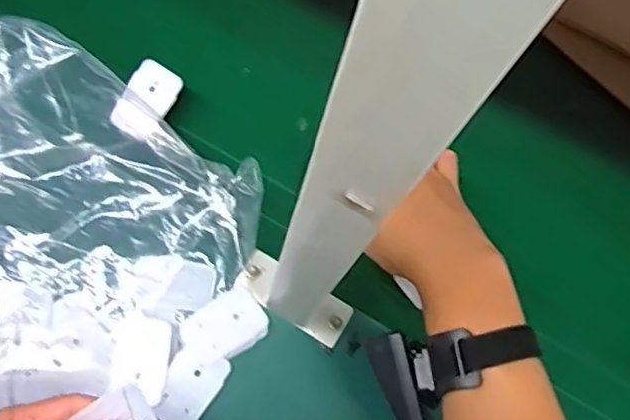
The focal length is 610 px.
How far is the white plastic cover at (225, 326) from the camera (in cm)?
50.9
